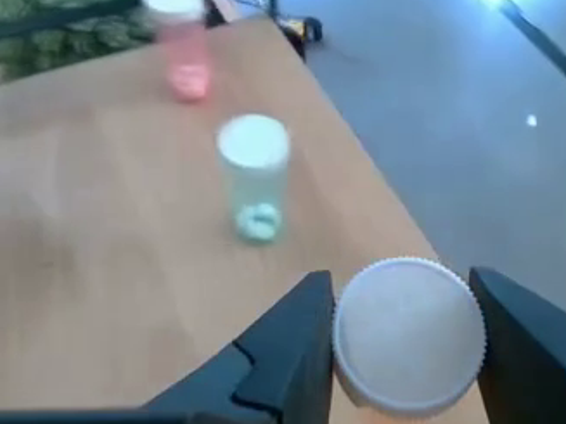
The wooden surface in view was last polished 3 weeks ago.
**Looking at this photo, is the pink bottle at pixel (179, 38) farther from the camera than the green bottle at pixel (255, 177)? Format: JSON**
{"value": true}

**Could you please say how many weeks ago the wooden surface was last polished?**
The wooden surface was last polished 3 weeks ago.

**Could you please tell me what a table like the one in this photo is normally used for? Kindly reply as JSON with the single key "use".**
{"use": "holding things on a raised flat surface"}

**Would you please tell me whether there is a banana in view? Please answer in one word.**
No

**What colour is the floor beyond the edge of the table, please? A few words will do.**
Bluish grey

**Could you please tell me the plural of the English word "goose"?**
The plural of "goose" is "geese".

